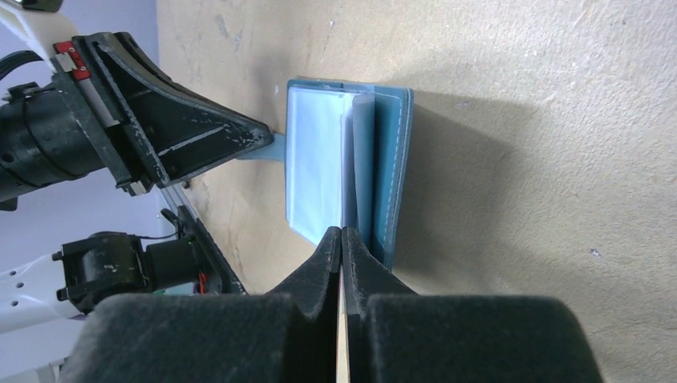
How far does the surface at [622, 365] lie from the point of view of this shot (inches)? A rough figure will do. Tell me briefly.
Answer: Its depth is about 4 in.
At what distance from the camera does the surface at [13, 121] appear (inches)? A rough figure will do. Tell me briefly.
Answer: Close to 8 in.
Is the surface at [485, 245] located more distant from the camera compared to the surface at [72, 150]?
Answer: No.
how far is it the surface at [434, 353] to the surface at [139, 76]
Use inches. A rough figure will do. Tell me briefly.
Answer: About 9 in, straight-line.
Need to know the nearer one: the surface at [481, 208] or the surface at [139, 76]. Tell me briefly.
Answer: Should be the surface at [481, 208].
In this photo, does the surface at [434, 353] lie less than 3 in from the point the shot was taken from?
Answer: Yes.
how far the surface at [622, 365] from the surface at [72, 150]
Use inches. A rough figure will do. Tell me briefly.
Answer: Estimated: 12 in.
